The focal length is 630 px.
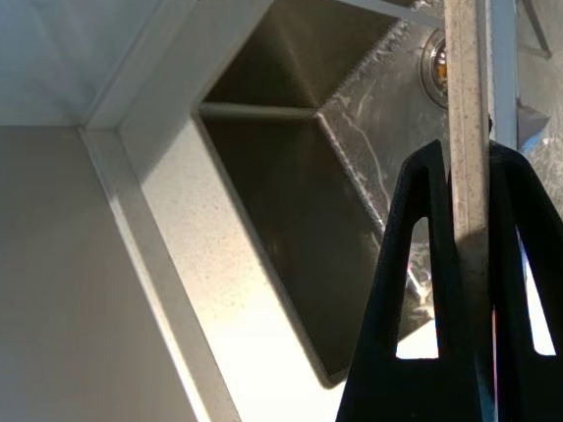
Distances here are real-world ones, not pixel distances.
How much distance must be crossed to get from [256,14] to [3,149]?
1.405ft

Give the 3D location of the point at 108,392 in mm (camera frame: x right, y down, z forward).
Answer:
(-213, 230, 874)

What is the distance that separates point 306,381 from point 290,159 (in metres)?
0.340

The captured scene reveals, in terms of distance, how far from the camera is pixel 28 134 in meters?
1.009

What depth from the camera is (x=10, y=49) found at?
814 mm

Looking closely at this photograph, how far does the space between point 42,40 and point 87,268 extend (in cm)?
31.5

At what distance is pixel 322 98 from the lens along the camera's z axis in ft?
3.222

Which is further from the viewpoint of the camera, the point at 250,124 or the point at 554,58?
the point at 250,124

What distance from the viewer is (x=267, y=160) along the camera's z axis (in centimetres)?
94.8

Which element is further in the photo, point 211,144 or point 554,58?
point 211,144

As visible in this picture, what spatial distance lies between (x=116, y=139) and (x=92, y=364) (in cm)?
33.9

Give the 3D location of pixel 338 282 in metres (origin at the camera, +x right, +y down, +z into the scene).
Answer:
(0.082, 0.100, 0.890)

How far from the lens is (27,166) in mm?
994

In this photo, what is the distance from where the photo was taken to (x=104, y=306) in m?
0.934

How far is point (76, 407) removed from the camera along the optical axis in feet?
2.775

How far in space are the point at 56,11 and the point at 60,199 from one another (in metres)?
0.302

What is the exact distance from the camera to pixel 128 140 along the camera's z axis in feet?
3.369

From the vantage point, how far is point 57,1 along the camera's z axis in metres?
0.771

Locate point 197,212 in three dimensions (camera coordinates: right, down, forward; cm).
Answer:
(-11.5, 0.2, 94.2)

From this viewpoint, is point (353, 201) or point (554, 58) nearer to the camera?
point (554, 58)

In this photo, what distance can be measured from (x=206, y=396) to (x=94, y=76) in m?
0.459
